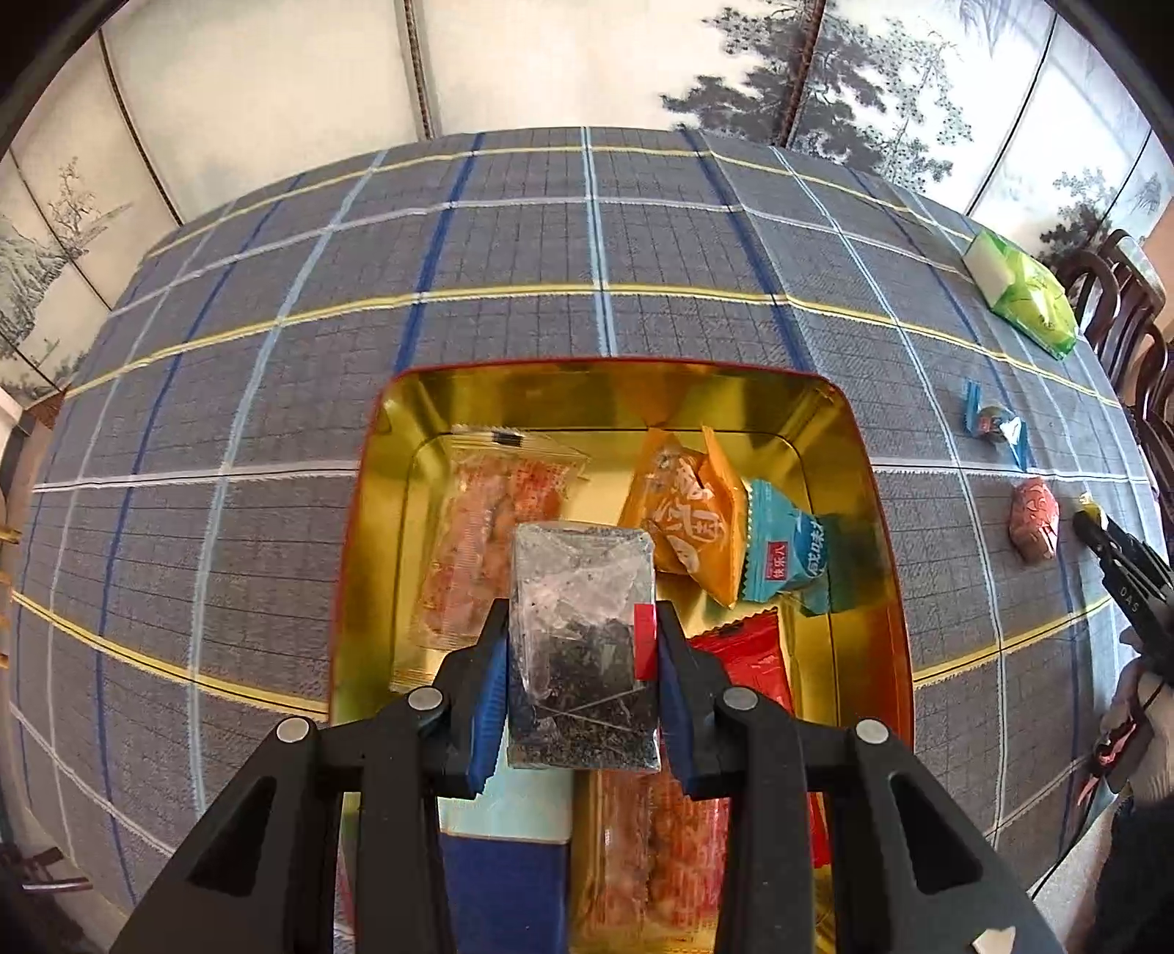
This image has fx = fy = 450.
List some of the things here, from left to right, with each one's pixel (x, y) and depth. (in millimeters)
1. orange snack packet: [500, 480], 163 mm
2. orange snack packet: [692, 504], 146 mm
3. red snack packet: [748, 649], 151 mm
4. teal candy packet: [786, 550], 143 mm
5. gold metal tray: [848, 663], 148 mm

